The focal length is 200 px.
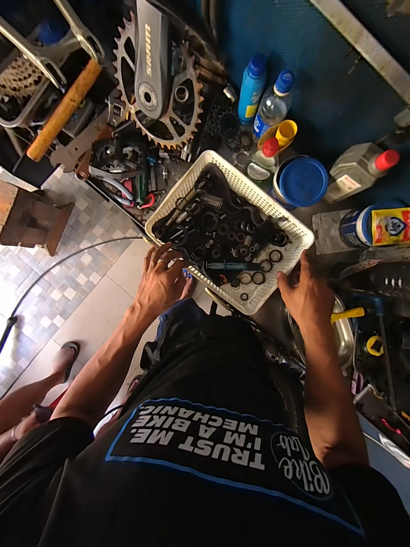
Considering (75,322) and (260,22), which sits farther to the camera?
(75,322)

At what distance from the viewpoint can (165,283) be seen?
389 millimetres

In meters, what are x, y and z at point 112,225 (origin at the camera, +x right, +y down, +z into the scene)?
(-0.642, -0.332, 1.376)

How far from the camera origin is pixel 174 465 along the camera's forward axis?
0.180 meters

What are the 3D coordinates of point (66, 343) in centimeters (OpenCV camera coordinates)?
(-97.0, 48.8, 138.9)

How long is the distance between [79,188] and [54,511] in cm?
161.1

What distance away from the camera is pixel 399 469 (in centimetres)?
59.2

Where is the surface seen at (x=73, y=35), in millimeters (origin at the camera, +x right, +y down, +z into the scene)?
(-234, -424, 355)

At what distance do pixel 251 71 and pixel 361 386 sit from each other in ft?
2.586

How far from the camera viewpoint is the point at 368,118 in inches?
14.62

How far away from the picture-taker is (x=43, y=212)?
1179mm

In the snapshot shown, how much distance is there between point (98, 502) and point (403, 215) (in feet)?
2.239

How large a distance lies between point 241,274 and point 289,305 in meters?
0.165

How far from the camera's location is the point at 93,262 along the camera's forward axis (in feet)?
4.538

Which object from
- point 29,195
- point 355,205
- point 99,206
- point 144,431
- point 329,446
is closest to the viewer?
point 144,431

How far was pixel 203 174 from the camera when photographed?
51.0 centimetres

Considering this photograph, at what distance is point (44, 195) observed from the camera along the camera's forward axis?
53.29 inches

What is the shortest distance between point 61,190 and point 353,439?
1781mm

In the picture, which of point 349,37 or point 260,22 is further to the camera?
point 260,22

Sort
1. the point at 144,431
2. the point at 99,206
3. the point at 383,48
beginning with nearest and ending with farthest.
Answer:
1. the point at 144,431
2. the point at 383,48
3. the point at 99,206

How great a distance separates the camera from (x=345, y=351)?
531 millimetres

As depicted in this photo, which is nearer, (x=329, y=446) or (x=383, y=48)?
(x=383, y=48)
